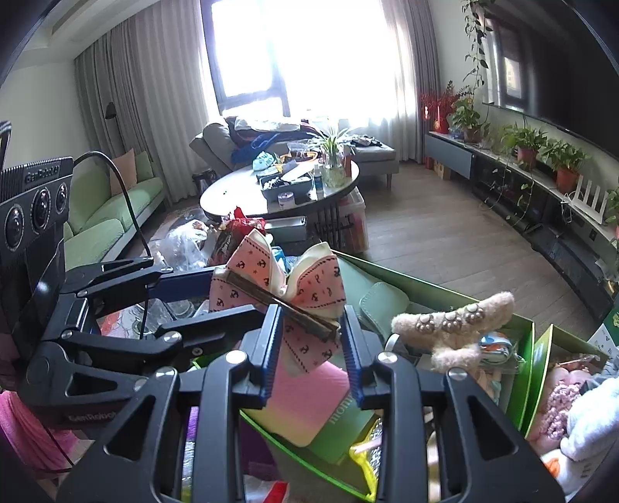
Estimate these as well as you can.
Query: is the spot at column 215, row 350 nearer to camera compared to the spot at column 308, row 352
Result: Yes
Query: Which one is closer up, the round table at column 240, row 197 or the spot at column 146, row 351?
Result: The spot at column 146, row 351
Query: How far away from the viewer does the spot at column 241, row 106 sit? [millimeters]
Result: 1947 mm
